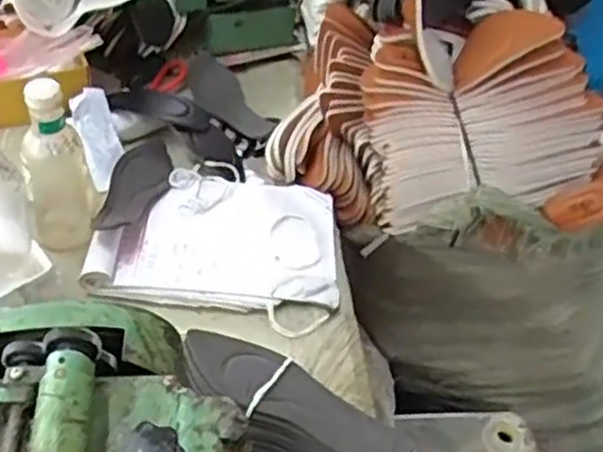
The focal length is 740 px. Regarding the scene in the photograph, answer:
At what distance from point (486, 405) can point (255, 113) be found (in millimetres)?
612

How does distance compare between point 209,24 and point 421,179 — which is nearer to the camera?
point 421,179

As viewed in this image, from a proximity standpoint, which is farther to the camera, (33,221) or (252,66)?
(252,66)

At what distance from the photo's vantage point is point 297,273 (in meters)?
0.918

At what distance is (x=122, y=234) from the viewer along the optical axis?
887 mm

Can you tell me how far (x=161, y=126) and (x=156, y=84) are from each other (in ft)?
0.727

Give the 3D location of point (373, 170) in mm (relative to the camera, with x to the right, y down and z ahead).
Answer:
(99, -77, 1053)

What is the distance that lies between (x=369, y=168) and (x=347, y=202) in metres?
0.059

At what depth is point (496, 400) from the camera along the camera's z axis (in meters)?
1.245

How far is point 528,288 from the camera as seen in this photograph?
109.2 centimetres

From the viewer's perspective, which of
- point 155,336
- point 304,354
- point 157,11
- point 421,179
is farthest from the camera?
point 157,11

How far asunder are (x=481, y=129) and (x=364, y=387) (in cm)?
33.1

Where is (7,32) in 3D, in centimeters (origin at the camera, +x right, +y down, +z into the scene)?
(-44.2, -29.2, 107.8)

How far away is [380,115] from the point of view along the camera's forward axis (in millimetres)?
957

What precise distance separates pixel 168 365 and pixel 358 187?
0.546 meters

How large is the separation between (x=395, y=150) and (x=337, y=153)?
96 mm

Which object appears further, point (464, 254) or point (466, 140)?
point (464, 254)

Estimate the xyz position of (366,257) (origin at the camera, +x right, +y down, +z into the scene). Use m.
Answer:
(0.093, 0.046, 1.079)

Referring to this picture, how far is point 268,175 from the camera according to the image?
1053 millimetres

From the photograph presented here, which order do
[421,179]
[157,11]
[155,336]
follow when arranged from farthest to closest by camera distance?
[157,11] → [421,179] → [155,336]

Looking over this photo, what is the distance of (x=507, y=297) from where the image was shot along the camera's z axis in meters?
1.100

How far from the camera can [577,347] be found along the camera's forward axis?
1.169 m

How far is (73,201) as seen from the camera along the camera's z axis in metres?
0.877
